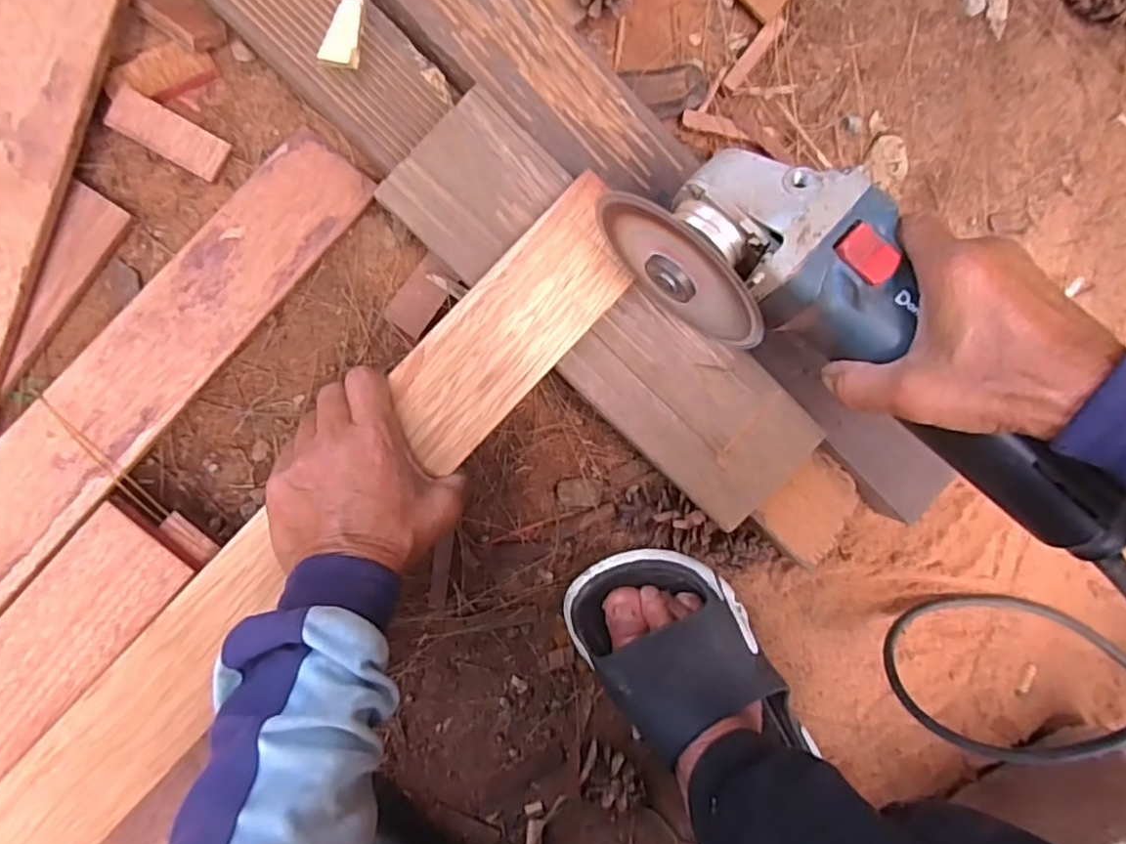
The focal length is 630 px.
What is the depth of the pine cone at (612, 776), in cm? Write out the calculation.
Edges: (581, 764), (645, 797)
Real size ≈ 5.2 cm
Apparent size = √((645 − 581)² + (797 − 764)²) = 72 px
Depth = focal length × real size ÷ apparent size = 630 × 5.2 ÷ 72 = 45.5 cm
